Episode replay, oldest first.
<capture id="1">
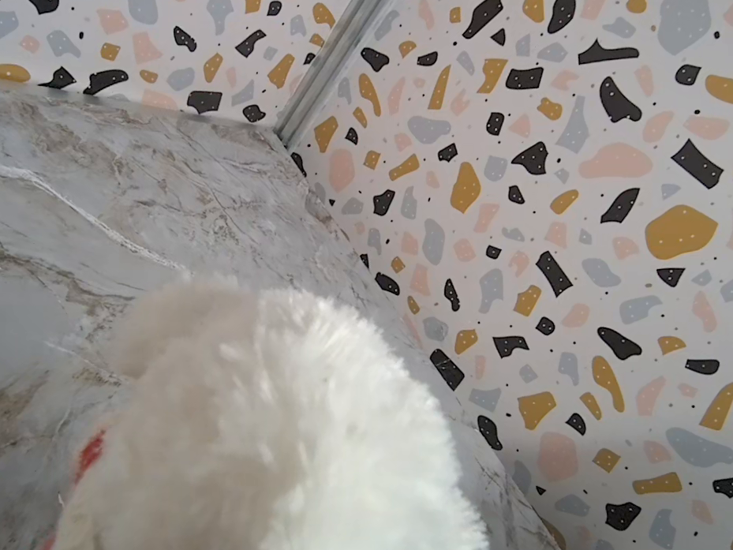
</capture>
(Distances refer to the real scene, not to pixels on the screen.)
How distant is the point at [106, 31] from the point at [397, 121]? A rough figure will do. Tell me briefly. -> approx 40 centimetres
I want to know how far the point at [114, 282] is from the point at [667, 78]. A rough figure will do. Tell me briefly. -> Straight line: 63 centimetres.
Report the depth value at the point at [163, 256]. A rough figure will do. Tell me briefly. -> Maybe 50 centimetres.
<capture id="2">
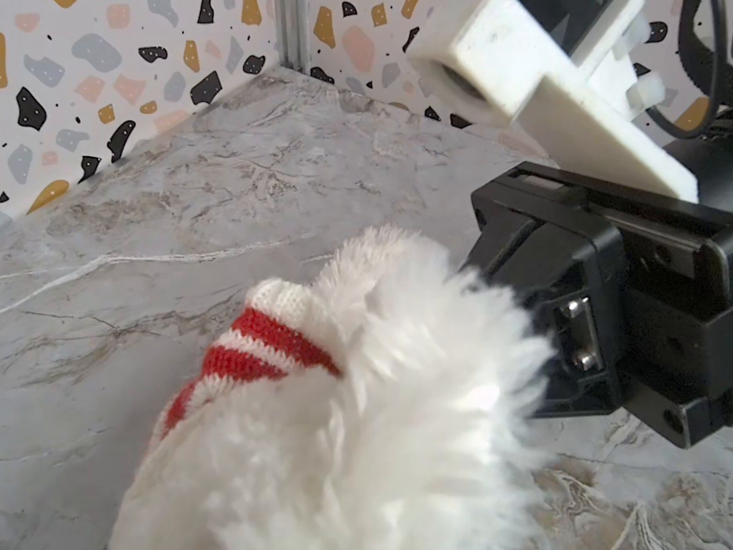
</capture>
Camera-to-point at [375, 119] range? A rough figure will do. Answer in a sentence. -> I'd estimate 70 centimetres.
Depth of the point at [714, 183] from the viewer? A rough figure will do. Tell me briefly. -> About 19 centimetres from the camera.
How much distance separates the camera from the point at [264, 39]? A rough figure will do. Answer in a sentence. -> The point at [264, 39] sits about 80 centimetres away.
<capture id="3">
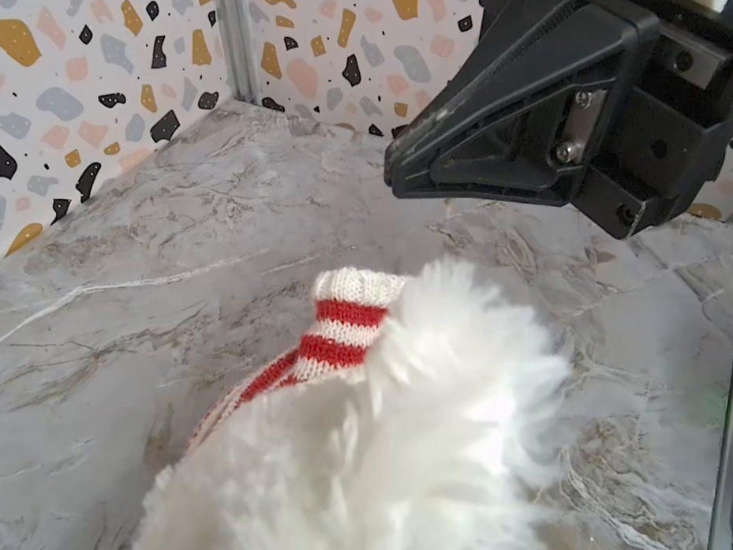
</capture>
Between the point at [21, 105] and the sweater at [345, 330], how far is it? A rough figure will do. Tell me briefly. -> Roughly 60 centimetres.
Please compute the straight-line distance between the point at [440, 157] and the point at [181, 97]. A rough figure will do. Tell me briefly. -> Looks like 73 centimetres.
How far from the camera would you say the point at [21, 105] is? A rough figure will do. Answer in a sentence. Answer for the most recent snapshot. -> I'd estimate 59 centimetres.
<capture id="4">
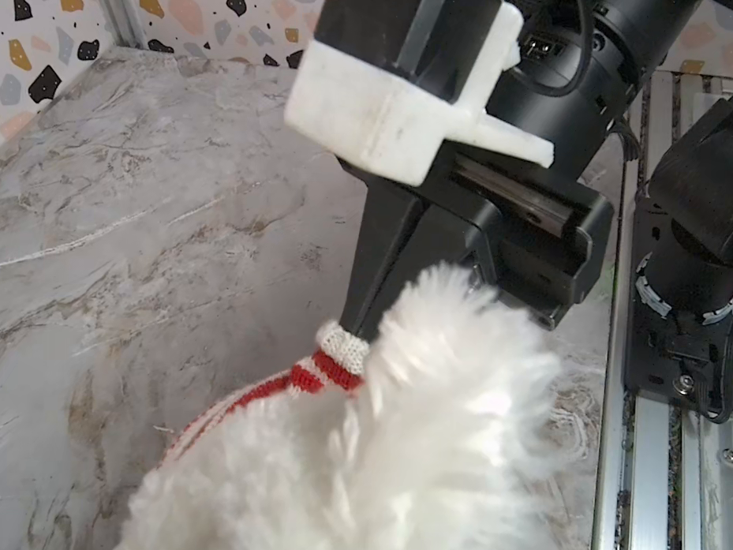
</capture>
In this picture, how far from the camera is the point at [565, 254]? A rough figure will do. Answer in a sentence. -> I'd estimate 19 centimetres.
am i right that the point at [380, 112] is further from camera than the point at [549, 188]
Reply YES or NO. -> NO
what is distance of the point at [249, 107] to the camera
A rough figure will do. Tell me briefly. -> Estimated at 67 centimetres.
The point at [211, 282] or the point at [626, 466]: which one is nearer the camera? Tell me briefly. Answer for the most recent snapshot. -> The point at [626, 466], by the look of it.
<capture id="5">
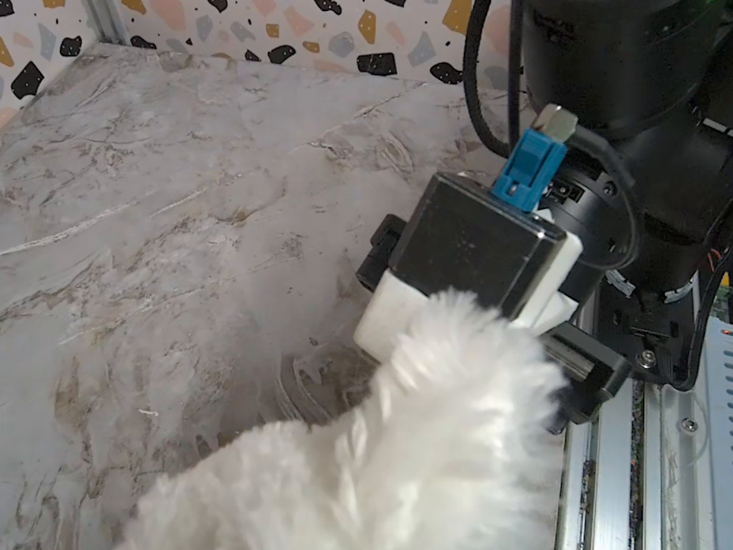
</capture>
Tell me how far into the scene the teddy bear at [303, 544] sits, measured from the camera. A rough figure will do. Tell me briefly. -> 7 centimetres or so.
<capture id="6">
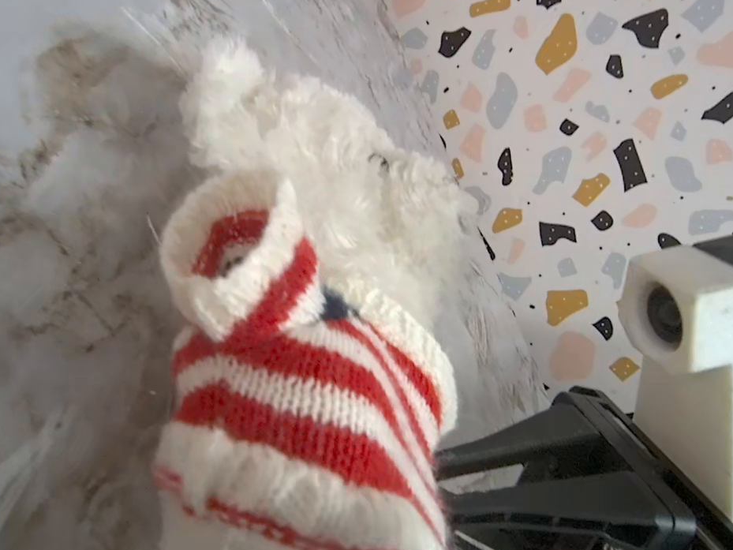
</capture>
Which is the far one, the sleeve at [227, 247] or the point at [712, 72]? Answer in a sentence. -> The more distant is the point at [712, 72].
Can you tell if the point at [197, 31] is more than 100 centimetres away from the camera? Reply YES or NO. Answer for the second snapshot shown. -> NO
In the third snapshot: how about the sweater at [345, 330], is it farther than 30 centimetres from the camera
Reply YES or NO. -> NO
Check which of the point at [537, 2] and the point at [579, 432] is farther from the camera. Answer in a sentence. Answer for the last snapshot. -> The point at [537, 2] is more distant.
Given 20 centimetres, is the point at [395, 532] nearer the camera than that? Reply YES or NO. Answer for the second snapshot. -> YES
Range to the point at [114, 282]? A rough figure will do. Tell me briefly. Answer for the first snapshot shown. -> Close to 44 centimetres.
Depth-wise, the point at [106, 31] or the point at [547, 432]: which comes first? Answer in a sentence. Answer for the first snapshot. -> The point at [106, 31] is nearer.
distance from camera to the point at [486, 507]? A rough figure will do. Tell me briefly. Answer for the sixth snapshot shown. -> About 18 centimetres from the camera.
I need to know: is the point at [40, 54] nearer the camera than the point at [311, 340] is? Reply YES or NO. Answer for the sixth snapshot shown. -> NO
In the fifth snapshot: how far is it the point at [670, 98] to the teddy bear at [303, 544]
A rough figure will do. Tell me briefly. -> 18 centimetres or so.
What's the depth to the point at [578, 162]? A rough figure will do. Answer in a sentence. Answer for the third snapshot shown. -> Its depth is about 21 centimetres.
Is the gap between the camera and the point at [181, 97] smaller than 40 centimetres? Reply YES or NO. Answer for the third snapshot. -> NO
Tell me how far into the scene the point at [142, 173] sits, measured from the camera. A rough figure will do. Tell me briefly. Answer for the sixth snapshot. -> Maybe 23 centimetres.
